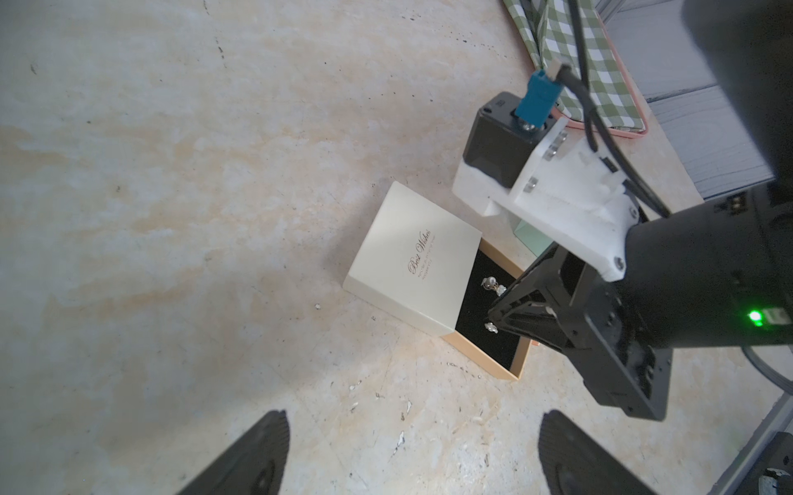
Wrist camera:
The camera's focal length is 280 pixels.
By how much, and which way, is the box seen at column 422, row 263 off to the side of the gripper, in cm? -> 1.3 right
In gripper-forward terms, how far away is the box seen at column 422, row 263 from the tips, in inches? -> 5.2
